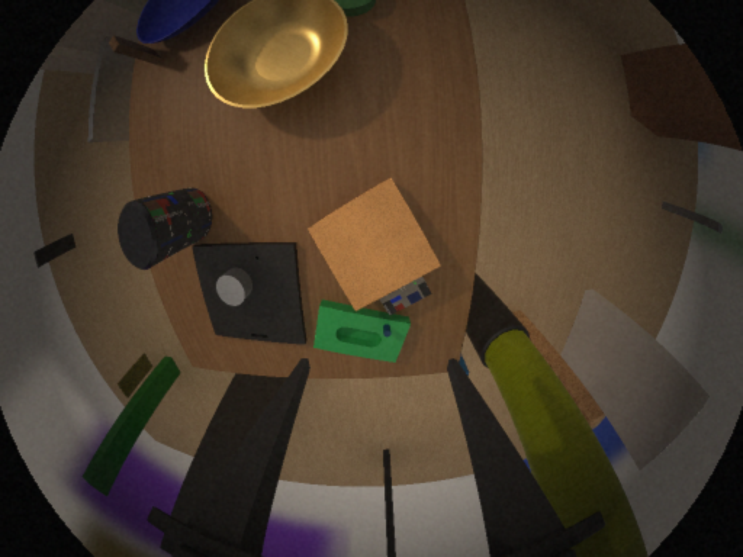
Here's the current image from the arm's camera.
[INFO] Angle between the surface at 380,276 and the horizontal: 15 degrees
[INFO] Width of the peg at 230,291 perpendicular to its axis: 4.2 cm
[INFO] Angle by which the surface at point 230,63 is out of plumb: 42 degrees
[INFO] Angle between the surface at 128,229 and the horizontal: 0 degrees
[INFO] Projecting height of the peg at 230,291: 2.4 cm
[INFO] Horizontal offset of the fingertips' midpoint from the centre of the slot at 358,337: 12.3 cm
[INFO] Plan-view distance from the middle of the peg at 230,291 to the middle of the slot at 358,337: 17.6 cm
